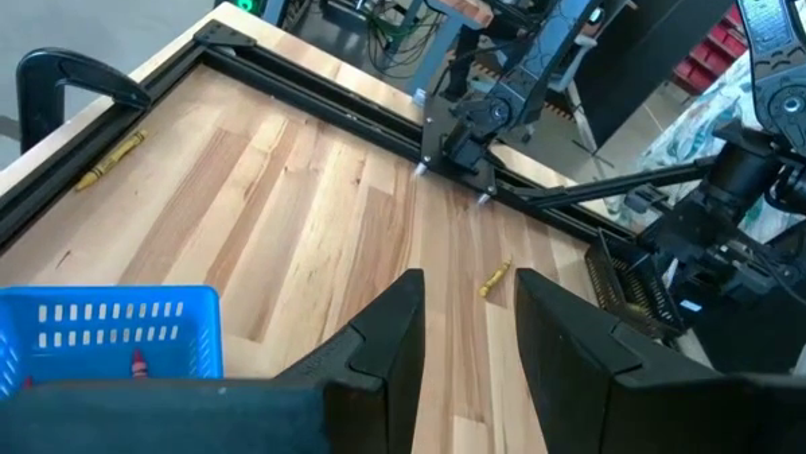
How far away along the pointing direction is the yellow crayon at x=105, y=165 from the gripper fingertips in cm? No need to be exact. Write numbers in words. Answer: twenty-seven centimetres
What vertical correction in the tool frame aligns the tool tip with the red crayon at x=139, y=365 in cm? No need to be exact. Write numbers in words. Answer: down fourteen centimetres
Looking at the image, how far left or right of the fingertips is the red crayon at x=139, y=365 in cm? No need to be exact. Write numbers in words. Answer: left twenty-one centimetres
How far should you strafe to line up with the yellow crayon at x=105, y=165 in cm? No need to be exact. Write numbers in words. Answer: left thirty centimetres
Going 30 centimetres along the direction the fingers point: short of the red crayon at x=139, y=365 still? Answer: no
